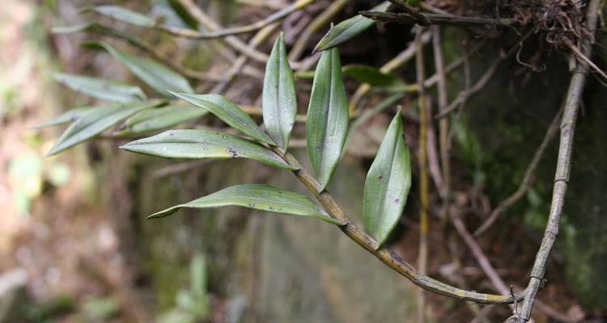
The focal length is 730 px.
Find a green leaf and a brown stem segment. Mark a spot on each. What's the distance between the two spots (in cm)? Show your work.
Green leaf: at (256, 202), depth ≈ 28.6 cm
Brown stem segment: at (384, 251), depth ≈ 29.1 cm
Offset in the image plane ≈ 5.5 cm
Depth offset = 29.1 − 28.6 = 0.5 cm
Total distance = √(offset in the image plane² + depth offset²) = √(5.5² + 0.5²) = 5.5 cm
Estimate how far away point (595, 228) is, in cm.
41.5
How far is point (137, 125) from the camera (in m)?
0.393
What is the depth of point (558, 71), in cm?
39.0
